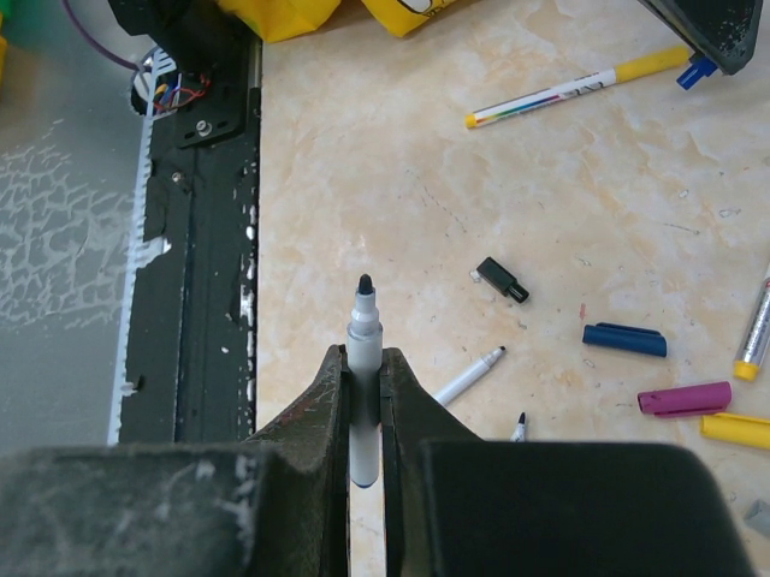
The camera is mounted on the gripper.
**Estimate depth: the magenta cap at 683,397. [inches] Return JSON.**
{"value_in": 9}

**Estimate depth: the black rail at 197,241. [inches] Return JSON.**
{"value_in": 15}

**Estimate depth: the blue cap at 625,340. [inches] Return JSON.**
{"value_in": 10}

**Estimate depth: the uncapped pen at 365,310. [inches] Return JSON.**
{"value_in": 4}

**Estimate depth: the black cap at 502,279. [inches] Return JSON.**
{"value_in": 11}

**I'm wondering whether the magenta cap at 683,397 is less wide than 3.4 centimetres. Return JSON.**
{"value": true}

